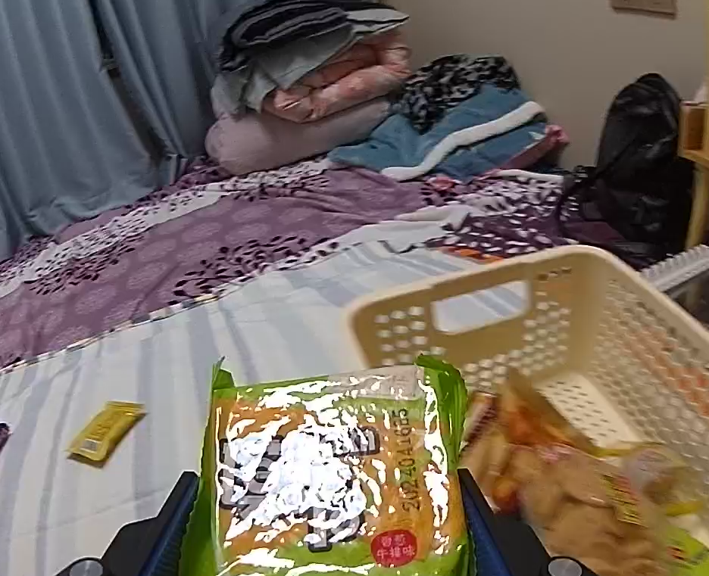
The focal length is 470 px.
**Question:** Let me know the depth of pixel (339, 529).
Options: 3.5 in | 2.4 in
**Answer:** 3.5 in

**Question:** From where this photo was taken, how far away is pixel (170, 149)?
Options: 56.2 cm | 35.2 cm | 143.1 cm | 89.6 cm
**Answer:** 143.1 cm

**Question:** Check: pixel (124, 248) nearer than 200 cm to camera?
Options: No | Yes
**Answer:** Yes

